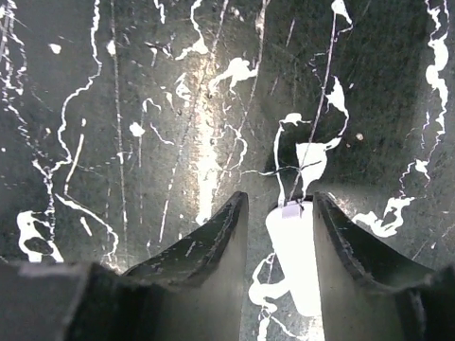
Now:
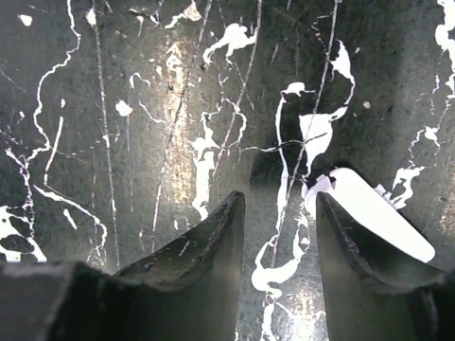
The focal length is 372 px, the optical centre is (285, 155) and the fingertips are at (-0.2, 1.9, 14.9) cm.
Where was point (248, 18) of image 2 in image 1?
[250, 53]
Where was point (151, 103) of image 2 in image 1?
[161, 126]
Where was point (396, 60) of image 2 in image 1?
[388, 96]
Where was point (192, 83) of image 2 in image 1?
[198, 110]
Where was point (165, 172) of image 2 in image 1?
[171, 189]
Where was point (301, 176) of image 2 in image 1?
[296, 200]
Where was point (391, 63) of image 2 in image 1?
[382, 99]
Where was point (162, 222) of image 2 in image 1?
[168, 234]
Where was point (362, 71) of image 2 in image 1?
[356, 105]
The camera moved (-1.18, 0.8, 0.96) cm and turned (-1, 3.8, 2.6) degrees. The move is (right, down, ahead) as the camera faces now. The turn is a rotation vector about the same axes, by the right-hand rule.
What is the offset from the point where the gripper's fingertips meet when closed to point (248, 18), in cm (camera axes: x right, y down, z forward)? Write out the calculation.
In image 1: (250, 53)
Lens distortion: small
With the camera's turn undone = (250, 53) rotated by (1, -3.8, -2.6) degrees = (220, 47)
Disparity in y = 47 − 18 = 29 px
Pixels from centre = 47 − 155 = -108 px
Depth = (focal length × move down − pixels from centre × move ahead) ÷ disparity = (372 × 0.8 − (-108) × 0.96) ÷ 29 = (297.6 − (-103.68)) ÷ 29 = 401.28 ÷ 29 = 13.8 cm
Right of the camera = (x − centre x) × depth ÷ focal length = (248 − 285) × 13.8 ÷ 372 = -1.4 cm
Down from the camera = (y − centre y) × depth ÷ focal length = (18 − 155) × 13.8 ÷ 372 = -5.1 cm
From the fingertips = (right, down, depth) − fingertips = (-1.4, -5.1, 13.8) − (-0.2, 1.9, 14.9) = (-1.2, -7.0, -1.1) cm
Between the fingers? no
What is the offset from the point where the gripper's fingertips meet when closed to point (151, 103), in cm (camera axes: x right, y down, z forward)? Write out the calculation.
In image 1: (161, 126)
Lens distortion: small
With the camera's turn undone = (161, 126) rotated by (1, -3.8, -2.6) degrees = (131, 125)
Disparity in y = 125 − 103 = 22 px
Pixels from centre = 125 − 155 = -30 px
Depth = (focal length × move down − pixels from centre × move ahead) ÷ disparity = (372 × 0.8 − (-30) × 0.96) ÷ 22 = (297.6 − (-28.8)) ÷ 22 = 326.4 ÷ 22 = 14.8 cm
Right of the camera = (x − centre x) × depth ÷ focal length = (151 − 285) × 14.8 ÷ 372 = -5.3 cm
Down from the camera = (y − centre y) × depth ÷ focal length = (103 − 155) × 14.8 ÷ 372 = -2.1 cm
From the fingertips = (right, down, depth) − fingertips = (-5.3, -2.1, 14.8) − (-0.2, 1.9, 14.9) = (-5.1, -4.0, -0.1) cm
Between the fingers? no
